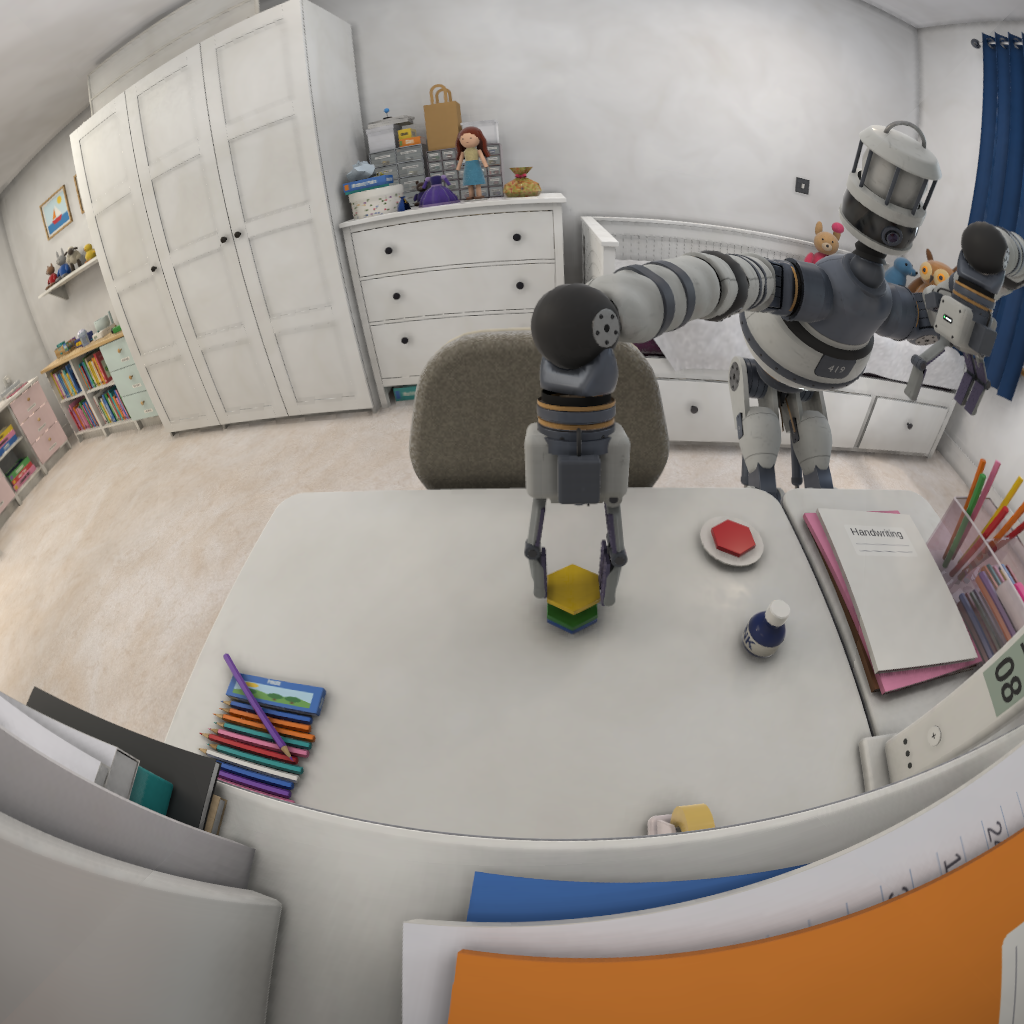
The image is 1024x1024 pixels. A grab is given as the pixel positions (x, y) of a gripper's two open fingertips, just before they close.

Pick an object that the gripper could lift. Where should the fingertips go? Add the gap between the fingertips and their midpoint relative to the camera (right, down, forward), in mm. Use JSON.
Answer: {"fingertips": [[701, 525], [760, 562]], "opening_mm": 90, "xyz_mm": [269, 39, 510]}

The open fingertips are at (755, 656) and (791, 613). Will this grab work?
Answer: Yes

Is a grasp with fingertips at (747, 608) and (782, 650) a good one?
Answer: Yes

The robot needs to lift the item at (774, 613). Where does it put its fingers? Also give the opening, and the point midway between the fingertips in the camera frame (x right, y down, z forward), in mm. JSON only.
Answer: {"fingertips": [[733, 617], [801, 643]], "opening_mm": 78, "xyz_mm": [254, 118, 386]}

